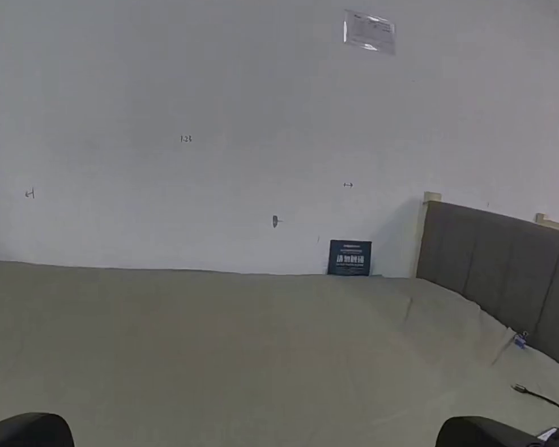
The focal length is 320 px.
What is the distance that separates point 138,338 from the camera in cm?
59.0

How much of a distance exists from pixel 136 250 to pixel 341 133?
88.3 cm

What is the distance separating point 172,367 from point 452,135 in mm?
1367

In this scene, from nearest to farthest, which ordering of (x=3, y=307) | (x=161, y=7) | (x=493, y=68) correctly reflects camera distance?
1. (x=3, y=307)
2. (x=161, y=7)
3. (x=493, y=68)

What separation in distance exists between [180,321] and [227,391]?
0.886 feet

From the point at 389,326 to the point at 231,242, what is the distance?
65.3cm

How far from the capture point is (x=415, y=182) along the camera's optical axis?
125.7 centimetres

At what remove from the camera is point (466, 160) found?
1.284 meters

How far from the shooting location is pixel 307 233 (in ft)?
3.993

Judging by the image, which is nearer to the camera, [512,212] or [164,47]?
[164,47]

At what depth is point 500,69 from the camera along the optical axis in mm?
1246

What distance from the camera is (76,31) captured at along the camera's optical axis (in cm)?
95.4

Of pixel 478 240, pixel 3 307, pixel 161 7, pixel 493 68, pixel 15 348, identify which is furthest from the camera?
pixel 493 68

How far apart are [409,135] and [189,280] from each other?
100.9 centimetres

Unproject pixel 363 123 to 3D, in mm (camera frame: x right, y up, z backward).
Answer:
(326, 391, -1191)

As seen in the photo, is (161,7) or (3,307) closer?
(3,307)

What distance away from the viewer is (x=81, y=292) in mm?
785

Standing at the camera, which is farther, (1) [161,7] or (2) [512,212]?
(2) [512,212]

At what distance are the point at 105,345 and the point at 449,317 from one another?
0.833 metres

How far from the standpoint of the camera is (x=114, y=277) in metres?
0.931

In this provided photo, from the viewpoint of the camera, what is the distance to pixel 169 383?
46.3 centimetres

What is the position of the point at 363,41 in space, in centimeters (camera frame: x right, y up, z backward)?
(33.8, 73.1, -114.1)

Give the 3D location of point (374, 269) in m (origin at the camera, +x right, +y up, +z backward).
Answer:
(0.394, -0.185, -1.282)
